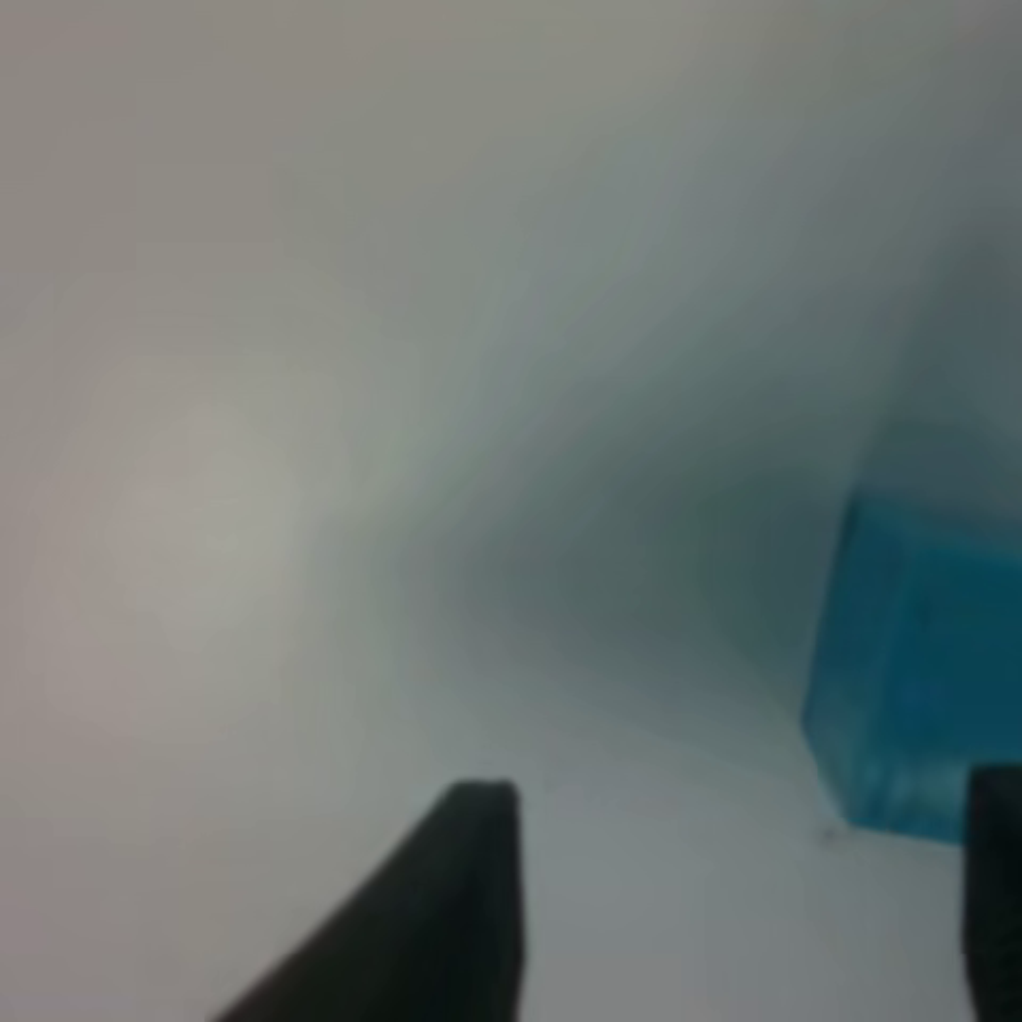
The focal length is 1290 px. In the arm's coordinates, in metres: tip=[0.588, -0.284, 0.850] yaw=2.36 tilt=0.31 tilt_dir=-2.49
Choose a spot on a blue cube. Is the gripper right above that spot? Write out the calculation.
Blue cube: pixel (976, 639)
Going straight down, the gripper lands at: (657, 650)
Error right in the picture ~ 0.040 m
Error up in the picture ~ 0.008 m
Picture right, in the arm's axes = (cos(yaw), sin(yaw)) = (cos(2.36), sin(2.36)) = (-0.710, 0.704)
Picture up, in the arm's axes = (-sin(yaw), cos(yaw)) = (-0.704, -0.710)
Move = error right * picture right + error up * picture up = 0.040 * (-0.710, 0.704) + 0.008 * (-0.704, -0.710) = (-0.034, 0.022) m
Target = tip + move = (0.588, -0.284) + (-0.034, 0.022) = (0.554, -0.262) m
Length of the move = sqrt((-0.034)**2 + 0.022**2) = 0.040 m
Lined up (within 0.02 m)? 0.040 >= 0.02, so no
